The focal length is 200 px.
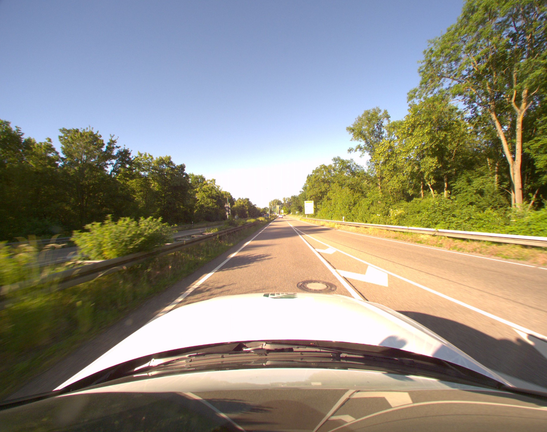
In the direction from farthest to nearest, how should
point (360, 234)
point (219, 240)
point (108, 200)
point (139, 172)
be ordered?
point (139, 172)
point (108, 200)
point (360, 234)
point (219, 240)

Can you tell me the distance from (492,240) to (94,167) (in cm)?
4041

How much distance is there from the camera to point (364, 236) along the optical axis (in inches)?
574

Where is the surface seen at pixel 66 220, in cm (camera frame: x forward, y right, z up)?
(3636, -3751, -95)

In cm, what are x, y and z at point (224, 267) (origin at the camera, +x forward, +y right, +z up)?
(620, -160, -158)

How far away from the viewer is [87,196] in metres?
27.5

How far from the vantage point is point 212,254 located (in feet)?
26.9

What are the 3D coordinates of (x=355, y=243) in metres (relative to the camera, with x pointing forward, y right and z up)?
(11.19, 4.24, -1.53)

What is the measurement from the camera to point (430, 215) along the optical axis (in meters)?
15.0

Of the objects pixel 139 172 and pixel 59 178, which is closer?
pixel 59 178

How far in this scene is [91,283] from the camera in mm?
3715

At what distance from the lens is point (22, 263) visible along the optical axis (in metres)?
2.51

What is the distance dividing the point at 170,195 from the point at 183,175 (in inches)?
191

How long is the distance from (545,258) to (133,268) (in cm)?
1169

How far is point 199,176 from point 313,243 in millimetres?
71685

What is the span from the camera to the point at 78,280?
3.47m

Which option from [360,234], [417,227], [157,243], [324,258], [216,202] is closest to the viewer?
[157,243]

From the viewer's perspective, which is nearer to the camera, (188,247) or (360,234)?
(188,247)

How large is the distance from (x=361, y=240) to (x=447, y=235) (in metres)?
4.09

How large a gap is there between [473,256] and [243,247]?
30.6 feet

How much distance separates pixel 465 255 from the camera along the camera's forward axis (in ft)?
25.6

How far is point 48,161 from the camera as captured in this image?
23725mm

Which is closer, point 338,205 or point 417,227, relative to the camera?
point 417,227
